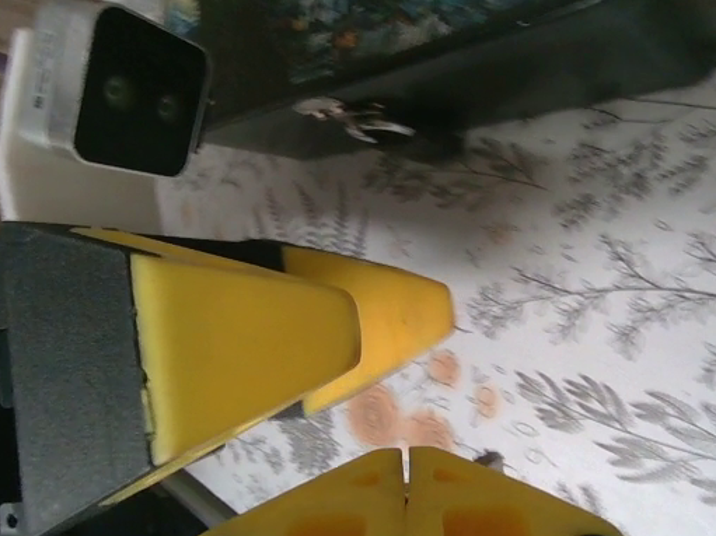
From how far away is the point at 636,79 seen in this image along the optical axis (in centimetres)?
17.4

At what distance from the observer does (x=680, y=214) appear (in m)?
0.183

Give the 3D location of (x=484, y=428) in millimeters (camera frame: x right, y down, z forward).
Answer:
(57, 73, 244)

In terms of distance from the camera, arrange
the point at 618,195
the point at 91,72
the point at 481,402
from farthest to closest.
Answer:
the point at 481,402 → the point at 618,195 → the point at 91,72

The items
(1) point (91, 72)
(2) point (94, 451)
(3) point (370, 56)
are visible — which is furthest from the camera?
(3) point (370, 56)

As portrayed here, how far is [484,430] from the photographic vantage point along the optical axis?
24.4 cm

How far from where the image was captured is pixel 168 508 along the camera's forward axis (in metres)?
0.459

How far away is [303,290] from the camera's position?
100mm

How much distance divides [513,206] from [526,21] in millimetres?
108

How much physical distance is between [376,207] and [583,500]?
17.0 centimetres

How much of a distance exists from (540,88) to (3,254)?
164 millimetres

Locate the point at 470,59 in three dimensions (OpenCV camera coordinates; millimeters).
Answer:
(33, -61, 158)

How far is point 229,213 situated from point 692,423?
0.323 meters

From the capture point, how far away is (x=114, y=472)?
92 mm

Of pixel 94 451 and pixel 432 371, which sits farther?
pixel 432 371

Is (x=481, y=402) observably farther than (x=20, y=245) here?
Yes

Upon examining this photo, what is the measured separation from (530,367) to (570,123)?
10.2cm

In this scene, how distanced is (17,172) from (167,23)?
164mm

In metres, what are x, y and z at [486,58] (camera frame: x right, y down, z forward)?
(0.037, -0.061, 0.156)

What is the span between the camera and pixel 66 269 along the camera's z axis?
0.097 metres

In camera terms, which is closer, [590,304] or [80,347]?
[80,347]

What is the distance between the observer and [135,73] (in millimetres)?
156

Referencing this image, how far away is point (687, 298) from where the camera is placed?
0.181 m
